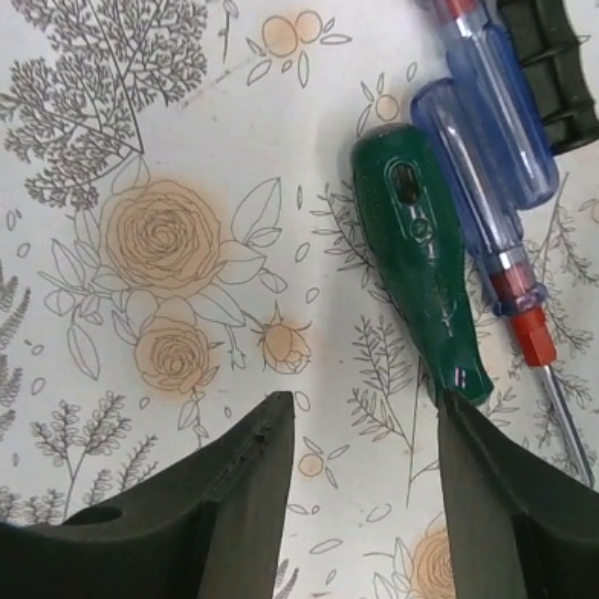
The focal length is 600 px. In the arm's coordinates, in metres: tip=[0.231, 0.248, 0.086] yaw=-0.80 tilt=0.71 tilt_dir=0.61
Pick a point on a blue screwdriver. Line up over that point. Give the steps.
Blue screwdriver: pixel (492, 152)
Where the gripper would land: (341, 344)
Gap right in the image ≈ 0.048 m
Gap up in the image ≈ 0.066 m
Image right, in the arm's axes = (cos(yaw), sin(yaw)) = (cos(-0.80), sin(-0.80)) = (0.697, -0.717)
Image up, in the arm's axes = (-sin(yaw), cos(yaw)) = (0.717, 0.697)
Move = gap right * image right + gap up * image up = 0.048 * (0.697, -0.717) + 0.066 * (0.717, 0.697) = (0.081, 0.012) m
Target = tip + move = (0.231, 0.248) + (0.081, 0.012) = (0.312, 0.260) m
Length of the move = sqrt(0.081^2 + 0.012^2) = 0.082 m
Lined up before moving (within 0.02 m)? 0.082 >= 0.02, so no
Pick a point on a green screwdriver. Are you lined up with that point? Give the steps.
Green screwdriver: pixel (424, 265)
Where the gripper would land: (341, 344)
Gap right in the image ≈ 0.024 m
Gap up in the image ≈ 0.030 m
Image right, in the arm's axes = (cos(yaw), sin(yaw)) = (cos(-0.80), sin(-0.80)) = (0.697, -0.717)
Image up, in the arm's axes = (-sin(yaw), cos(yaw)) = (0.717, 0.697)
Move = gap right * image right + gap up * image up = 0.024 * (0.697, -0.717) + 0.030 * (0.717, 0.697) = (0.038, 0.004) m
Target = tip + move = (0.231, 0.248) + (0.038, 0.004) = (0.269, 0.252) m
Length of the move = sqrt(0.038^2 + 0.004^2) = 0.038 m
Lined up (within 0.02 m)? 0.038 >= 0.02, so no
